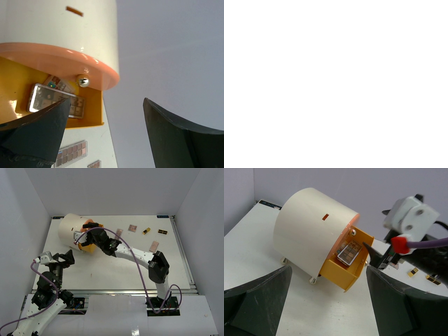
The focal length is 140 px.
the palette at (49,96) side relative to gripper (left/right):
left
the palette at (49,96) depth (m):
0.259
